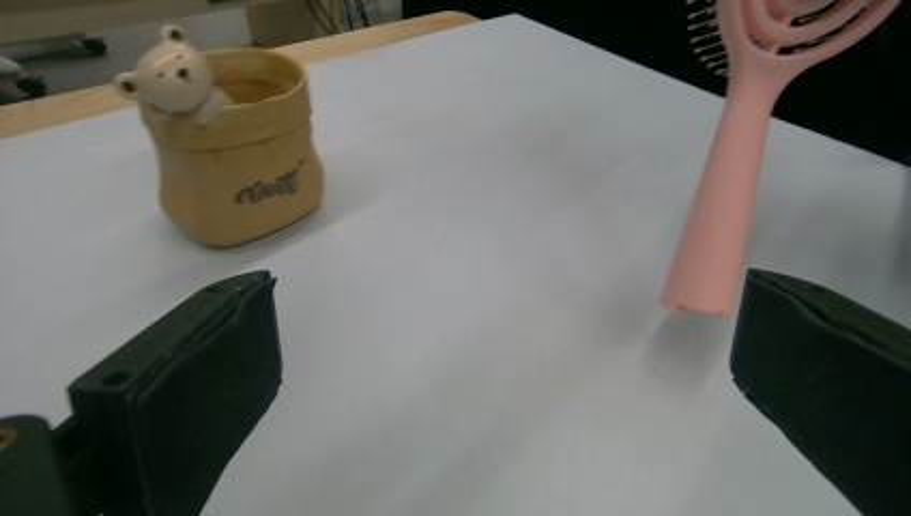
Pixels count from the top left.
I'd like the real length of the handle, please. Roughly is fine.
Approximately 4 in.
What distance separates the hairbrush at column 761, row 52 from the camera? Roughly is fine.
Approximately 8 in.
